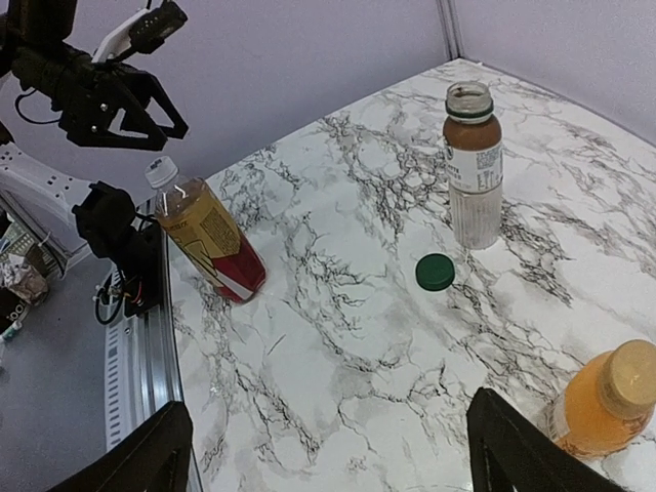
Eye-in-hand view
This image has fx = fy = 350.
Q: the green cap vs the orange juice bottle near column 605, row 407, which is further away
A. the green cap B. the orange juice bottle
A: A
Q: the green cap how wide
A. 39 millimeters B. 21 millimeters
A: A
